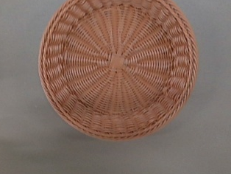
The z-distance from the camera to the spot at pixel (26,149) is 610 mm.
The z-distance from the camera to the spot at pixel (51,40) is 525 mm.
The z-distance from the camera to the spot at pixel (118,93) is 577 mm.
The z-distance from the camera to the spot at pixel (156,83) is 572 mm.
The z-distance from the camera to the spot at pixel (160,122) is 551 mm.
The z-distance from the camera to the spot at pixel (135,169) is 621 mm.
